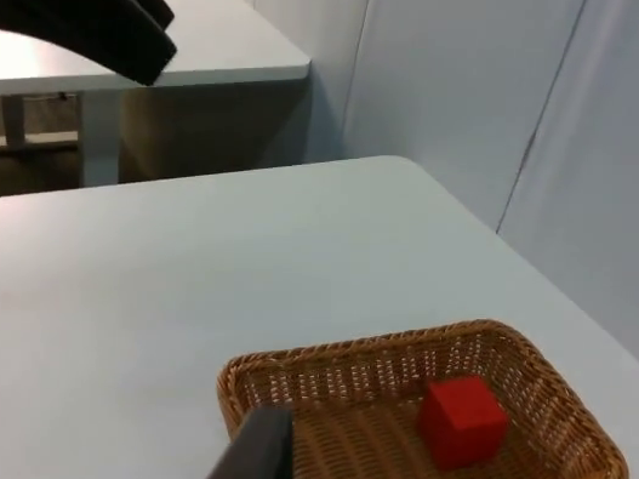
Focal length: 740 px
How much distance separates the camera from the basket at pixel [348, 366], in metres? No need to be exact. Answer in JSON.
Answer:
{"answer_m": 0.63}
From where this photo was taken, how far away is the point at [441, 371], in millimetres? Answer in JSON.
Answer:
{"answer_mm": 681}
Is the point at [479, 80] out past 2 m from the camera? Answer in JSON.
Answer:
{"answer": false}
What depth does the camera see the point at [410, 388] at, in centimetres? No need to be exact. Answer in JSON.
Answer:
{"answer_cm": 67}
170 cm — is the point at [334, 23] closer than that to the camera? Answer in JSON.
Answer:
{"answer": true}
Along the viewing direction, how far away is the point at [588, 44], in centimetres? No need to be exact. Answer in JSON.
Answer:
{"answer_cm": 79}
